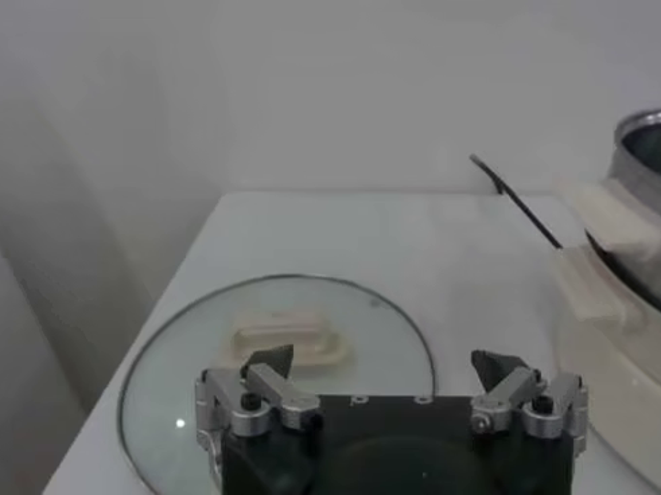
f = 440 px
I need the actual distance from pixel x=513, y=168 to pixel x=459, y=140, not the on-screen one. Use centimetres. Best guess: 10.2 centimetres.
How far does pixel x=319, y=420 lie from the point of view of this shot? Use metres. I'd say 0.152 metres.
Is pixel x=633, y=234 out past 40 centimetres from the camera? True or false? false
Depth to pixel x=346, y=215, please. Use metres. I'd say 0.651 metres.
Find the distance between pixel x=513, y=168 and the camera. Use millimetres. Estimated at 678 millimetres.
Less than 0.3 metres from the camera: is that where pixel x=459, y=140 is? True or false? false
